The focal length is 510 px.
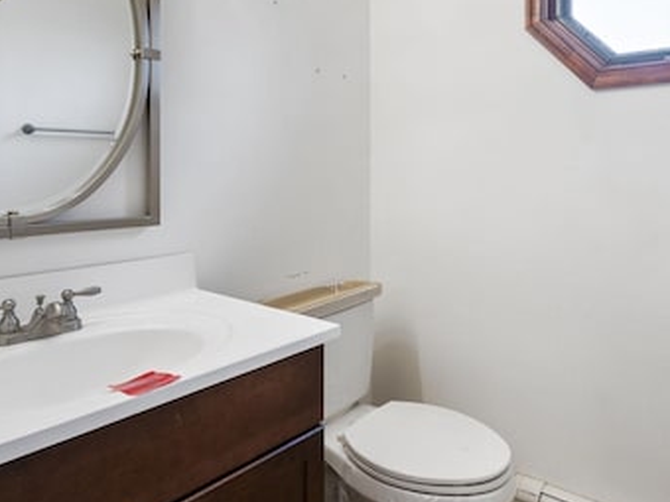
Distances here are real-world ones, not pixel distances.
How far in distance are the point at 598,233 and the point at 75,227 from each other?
4.39 ft

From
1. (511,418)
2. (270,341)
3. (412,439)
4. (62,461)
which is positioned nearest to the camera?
(62,461)

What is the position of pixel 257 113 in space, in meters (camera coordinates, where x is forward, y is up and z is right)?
(1.53, 0.42, -0.22)

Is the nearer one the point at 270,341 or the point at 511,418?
the point at 270,341

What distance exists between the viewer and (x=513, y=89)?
149cm

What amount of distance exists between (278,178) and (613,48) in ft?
3.54

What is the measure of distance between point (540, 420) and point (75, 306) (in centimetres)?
132

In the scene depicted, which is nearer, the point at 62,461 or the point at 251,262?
the point at 62,461

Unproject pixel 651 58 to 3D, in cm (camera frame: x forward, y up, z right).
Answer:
(122, 53, 86)

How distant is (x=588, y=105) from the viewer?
4.40 feet

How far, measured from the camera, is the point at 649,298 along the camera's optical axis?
1314 millimetres

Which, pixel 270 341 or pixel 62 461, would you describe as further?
pixel 270 341

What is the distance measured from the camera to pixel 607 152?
1324mm

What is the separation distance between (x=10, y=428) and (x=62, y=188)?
638 mm

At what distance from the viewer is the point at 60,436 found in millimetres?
739

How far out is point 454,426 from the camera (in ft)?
4.65

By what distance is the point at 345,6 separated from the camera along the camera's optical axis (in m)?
1.74

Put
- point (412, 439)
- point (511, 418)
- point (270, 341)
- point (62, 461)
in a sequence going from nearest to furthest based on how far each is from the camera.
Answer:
1. point (62, 461)
2. point (270, 341)
3. point (412, 439)
4. point (511, 418)

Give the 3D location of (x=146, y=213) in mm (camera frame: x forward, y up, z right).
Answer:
(1327, 104, -449)

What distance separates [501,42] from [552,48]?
0.18 metres

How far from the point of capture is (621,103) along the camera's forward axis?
1.28 meters

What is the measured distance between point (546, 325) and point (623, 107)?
0.69 metres

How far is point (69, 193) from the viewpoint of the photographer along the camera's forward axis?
47.9 inches
